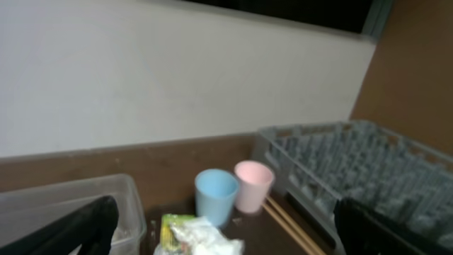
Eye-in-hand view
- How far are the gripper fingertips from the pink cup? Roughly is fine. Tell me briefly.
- The straight-line distance between the gripper tips and the pink cup is 39 cm.
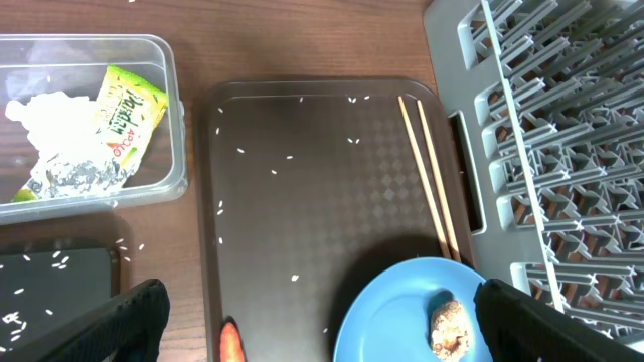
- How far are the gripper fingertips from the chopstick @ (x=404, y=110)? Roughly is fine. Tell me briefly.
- The straight-line distance between the gripper tips and the chopstick @ (x=404, y=110) is 35 cm.
